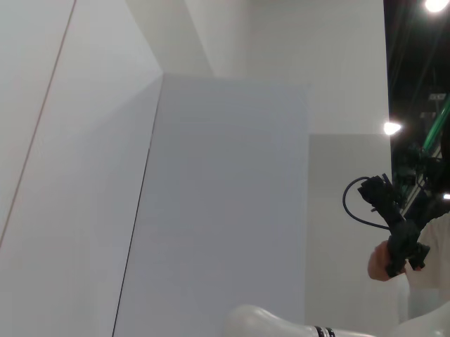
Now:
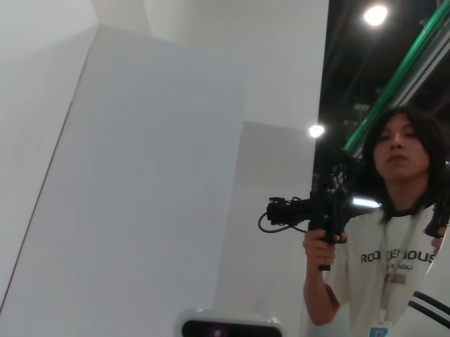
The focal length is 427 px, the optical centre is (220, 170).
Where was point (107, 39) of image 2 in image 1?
[172, 85]
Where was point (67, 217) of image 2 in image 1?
[158, 254]
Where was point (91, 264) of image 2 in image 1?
[184, 296]
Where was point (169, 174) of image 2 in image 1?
[243, 203]
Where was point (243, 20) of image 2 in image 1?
[297, 34]
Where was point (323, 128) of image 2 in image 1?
[397, 125]
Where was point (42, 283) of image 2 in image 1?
[144, 317]
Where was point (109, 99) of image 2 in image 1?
[180, 140]
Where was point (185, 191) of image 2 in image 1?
[261, 217]
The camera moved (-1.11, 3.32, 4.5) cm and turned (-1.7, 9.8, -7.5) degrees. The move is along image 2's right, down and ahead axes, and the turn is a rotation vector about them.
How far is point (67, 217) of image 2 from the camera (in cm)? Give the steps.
Match in image 1: (158, 254)
Lens distortion: small
Without the rotation = (158, 254) rotated by (1.7, -9.8, 7.5) degrees = (71, 230)
Disparity in y = 230 - 217 = 13 px
Pixels from centre = 230 - 170 = 60 px
Depth = (focal length * move down - pixels from centre * move ahead) / disparity = (427 * 3.32 - 60 * 4.5) / 13 = (1417.64 - 270) / 13 = 1147.64 / 13 = 88.3 cm
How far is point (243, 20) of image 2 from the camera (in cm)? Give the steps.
Match in image 1: (297, 34)
Lens distortion: small
Without the rotation = (297, 34) rotated by (1.7, -9.8, 7.5) degrees = (241, 29)
Disparity in y = 29 - 20 = 9 px, too small to triangulate
Depth by eye ~ 230.7 cm
